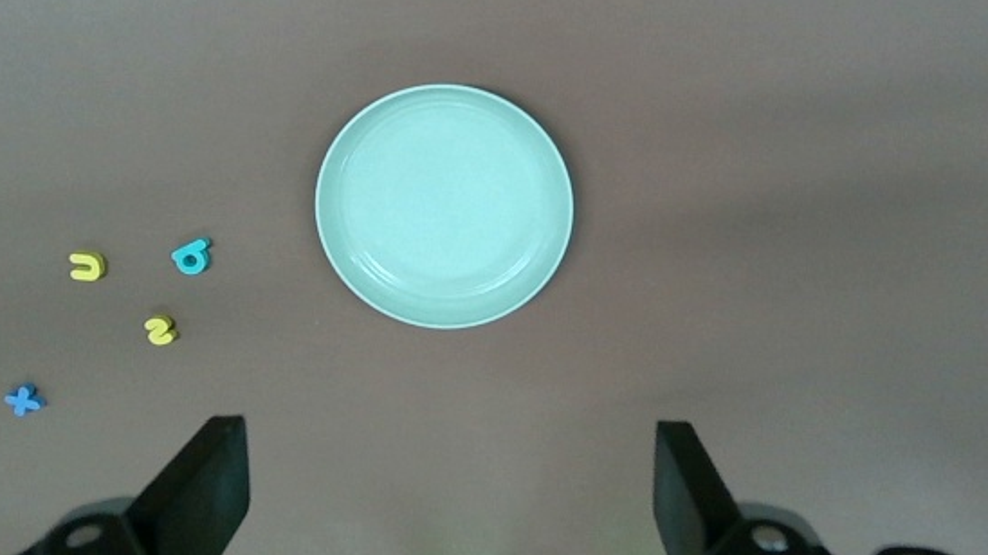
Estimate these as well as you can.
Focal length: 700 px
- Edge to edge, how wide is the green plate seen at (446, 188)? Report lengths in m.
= 0.198
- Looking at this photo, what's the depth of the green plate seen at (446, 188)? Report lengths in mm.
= 556
